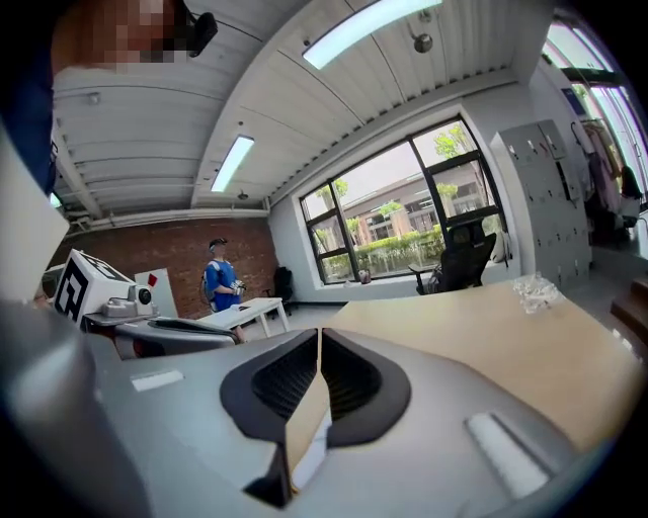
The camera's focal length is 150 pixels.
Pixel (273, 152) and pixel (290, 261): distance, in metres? 2.269
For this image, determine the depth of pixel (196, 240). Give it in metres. 2.398
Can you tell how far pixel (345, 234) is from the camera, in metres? 2.751
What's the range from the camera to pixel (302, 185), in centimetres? 289.3
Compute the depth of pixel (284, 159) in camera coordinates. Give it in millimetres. 2236
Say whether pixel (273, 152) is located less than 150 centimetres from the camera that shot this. No.
